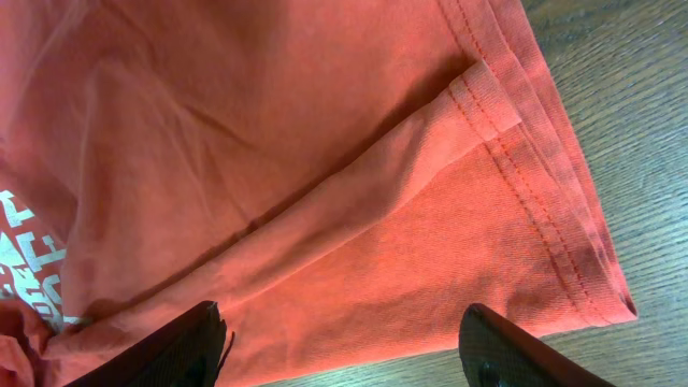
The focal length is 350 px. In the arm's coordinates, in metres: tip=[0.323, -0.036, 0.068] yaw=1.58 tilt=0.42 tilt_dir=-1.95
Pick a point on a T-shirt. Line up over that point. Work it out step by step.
T-shirt: at (297, 160)
Where the gripper would land: (403, 227)
Gap right in the image ~ -0.055 m
Gap up in the image ~ 0.028 m
Image right, in the arm's axes = (cos(yaw), sin(yaw)) = (cos(1.58), sin(1.58)) = (-0.009, 1.000)
Image up, in the arm's axes = (-sin(yaw), cos(yaw)) = (-1.000, -0.009)
Move = gap right * image right + gap up * image up = -0.055 * (-0.009, 1.000) + 0.028 * (-1.000, -0.009) = (-0.028, -0.055) m
New position = tip + move = (0.323, -0.036) + (-0.028, -0.055) = (0.295, -0.091) m
Length of the move = sqrt((-0.028)**2 + (-0.055)**2) = 0.062 m
Lined up to begin with (within 0.02 m)? 0.062 >= 0.02, so no
